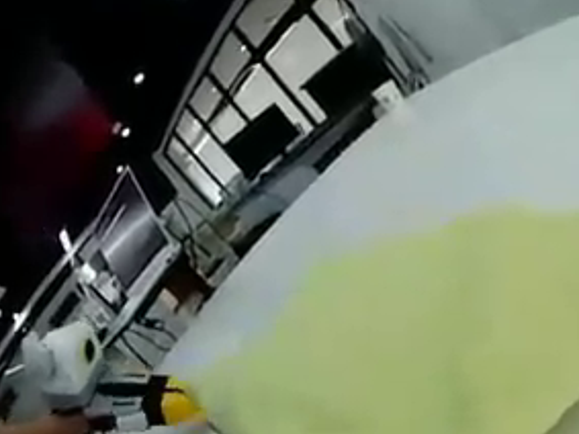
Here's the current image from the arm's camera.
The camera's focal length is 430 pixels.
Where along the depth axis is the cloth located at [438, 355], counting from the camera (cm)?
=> 19.4 cm.
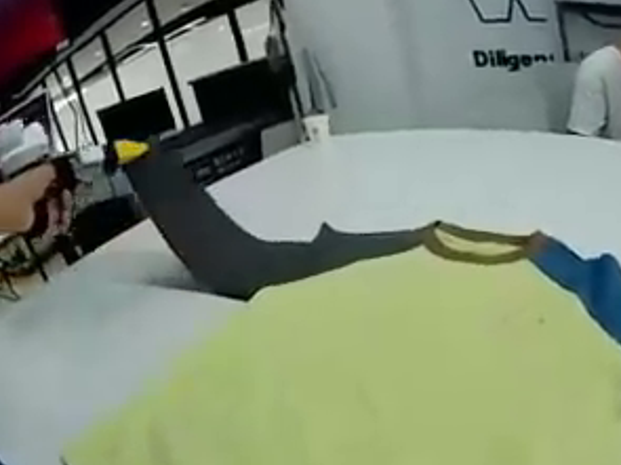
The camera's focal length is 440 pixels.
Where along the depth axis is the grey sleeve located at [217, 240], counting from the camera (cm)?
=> 54.7 cm.
